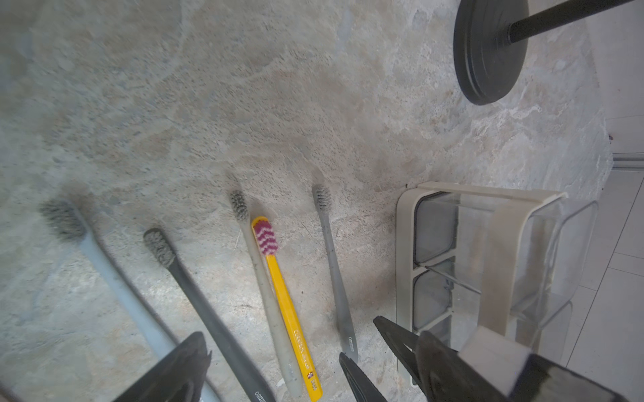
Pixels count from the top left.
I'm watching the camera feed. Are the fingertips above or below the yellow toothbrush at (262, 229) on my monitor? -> The fingertips appear below the yellow toothbrush at (262, 229) in the shot.
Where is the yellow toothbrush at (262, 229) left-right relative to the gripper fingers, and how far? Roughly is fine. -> For the yellow toothbrush at (262, 229): 3 cm left.
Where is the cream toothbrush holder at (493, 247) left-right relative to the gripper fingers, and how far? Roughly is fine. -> For the cream toothbrush holder: 12 cm right.
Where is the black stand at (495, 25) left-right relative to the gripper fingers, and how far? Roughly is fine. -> For the black stand at (495, 25): 17 cm right.
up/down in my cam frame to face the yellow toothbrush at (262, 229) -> Up, in the image.
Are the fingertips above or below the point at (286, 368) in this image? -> In the image, the fingertips are above the point at (286, 368).
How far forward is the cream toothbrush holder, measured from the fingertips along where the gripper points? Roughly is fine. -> 6 cm along the approach axis.
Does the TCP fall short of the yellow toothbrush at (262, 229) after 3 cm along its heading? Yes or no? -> yes
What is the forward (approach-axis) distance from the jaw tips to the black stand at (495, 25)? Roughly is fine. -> That'd be 20 cm.
